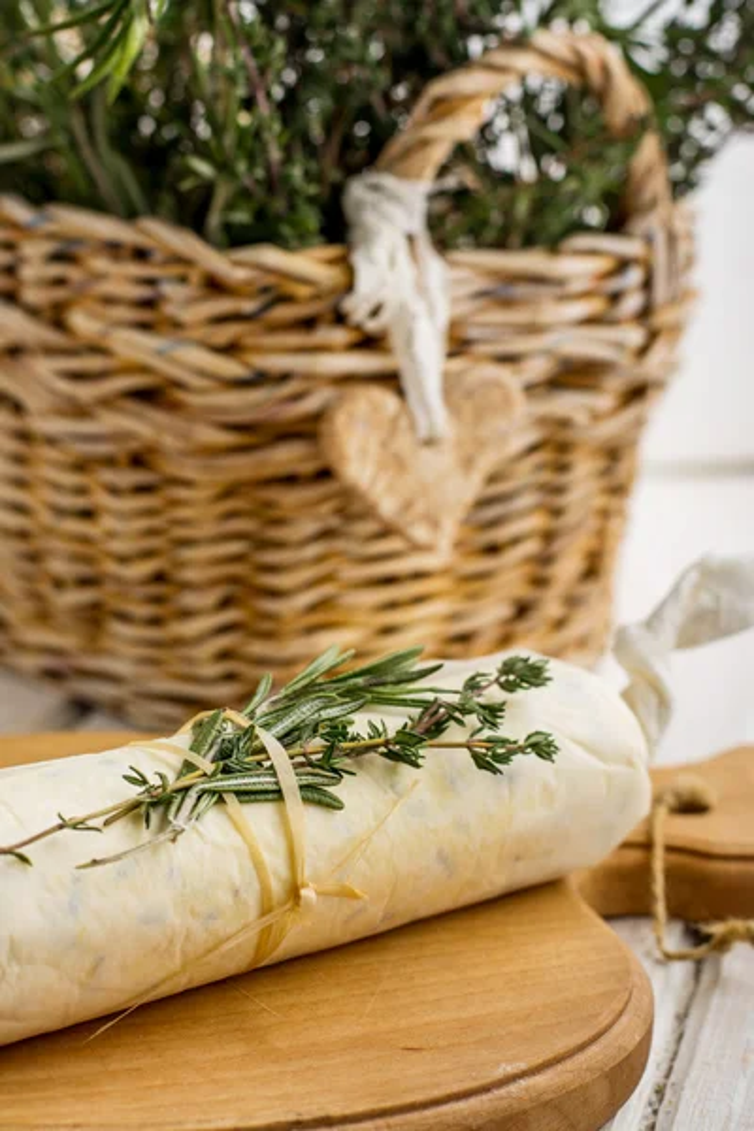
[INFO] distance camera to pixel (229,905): 49 cm
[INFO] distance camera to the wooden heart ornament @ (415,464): 66 cm
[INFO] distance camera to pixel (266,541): 68 cm
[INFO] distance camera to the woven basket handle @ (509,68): 62 cm
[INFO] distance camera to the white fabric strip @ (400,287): 63 cm
